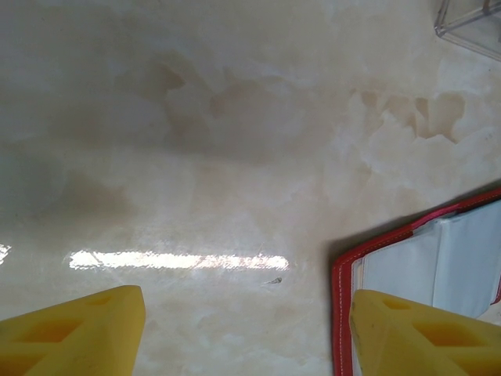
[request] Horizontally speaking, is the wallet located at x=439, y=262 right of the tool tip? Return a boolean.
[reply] True
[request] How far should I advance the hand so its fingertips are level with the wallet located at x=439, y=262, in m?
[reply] 0.088 m forward.
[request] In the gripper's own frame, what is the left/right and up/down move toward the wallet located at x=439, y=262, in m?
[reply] 0.124 m right / 0.056 m down.
